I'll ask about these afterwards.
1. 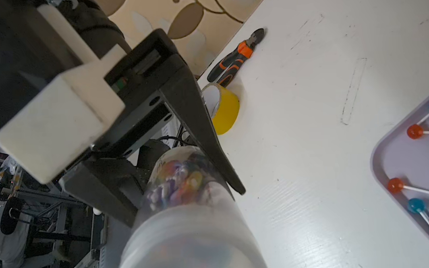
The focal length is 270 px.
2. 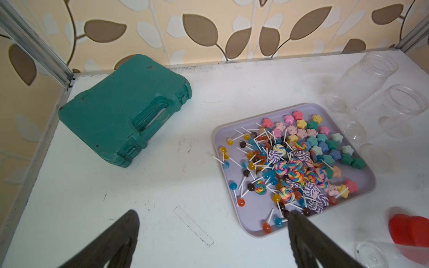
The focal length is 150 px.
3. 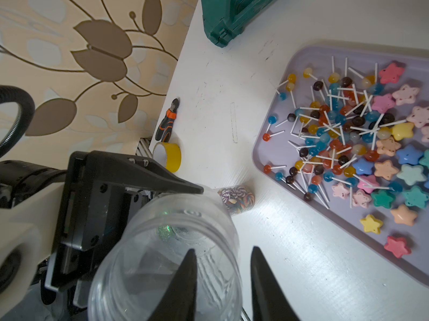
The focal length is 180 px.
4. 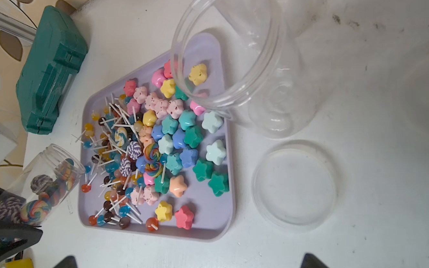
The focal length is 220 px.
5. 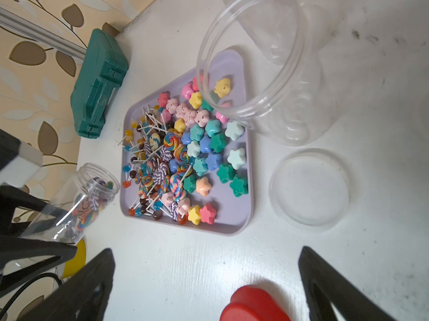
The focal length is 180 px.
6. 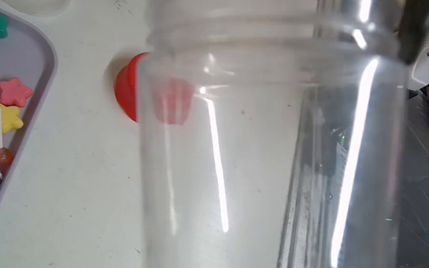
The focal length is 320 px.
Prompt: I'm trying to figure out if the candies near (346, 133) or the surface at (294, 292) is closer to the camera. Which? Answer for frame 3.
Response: The candies near (346, 133).

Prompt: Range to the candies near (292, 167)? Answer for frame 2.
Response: Approximately 30.5 cm.

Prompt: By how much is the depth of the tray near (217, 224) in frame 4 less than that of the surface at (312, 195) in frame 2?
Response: 7.0 cm.

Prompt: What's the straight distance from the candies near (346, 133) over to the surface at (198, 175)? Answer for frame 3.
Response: Approximately 34.1 cm.

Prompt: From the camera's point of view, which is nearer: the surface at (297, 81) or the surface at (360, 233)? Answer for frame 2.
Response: The surface at (360, 233).

